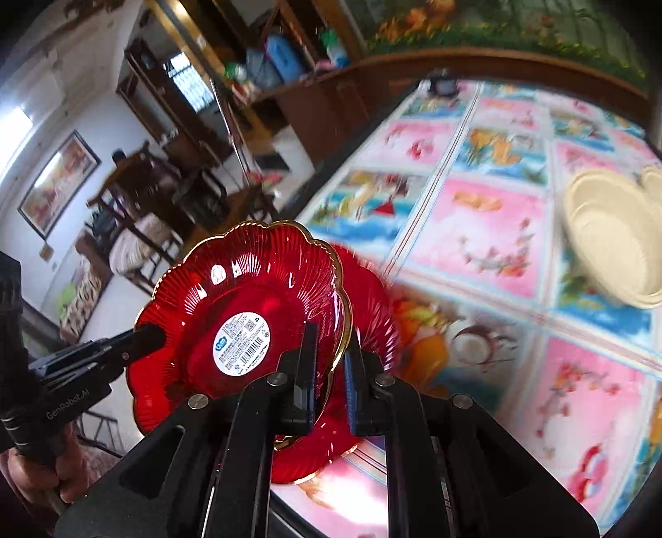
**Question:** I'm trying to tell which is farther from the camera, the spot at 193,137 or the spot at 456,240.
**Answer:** The spot at 193,137.

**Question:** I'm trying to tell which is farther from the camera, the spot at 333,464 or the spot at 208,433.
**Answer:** The spot at 333,464.

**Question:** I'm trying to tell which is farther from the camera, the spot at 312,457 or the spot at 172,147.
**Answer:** The spot at 172,147.

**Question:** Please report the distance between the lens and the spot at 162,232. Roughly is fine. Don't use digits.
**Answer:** One thousand two hundred forty-nine millimetres.

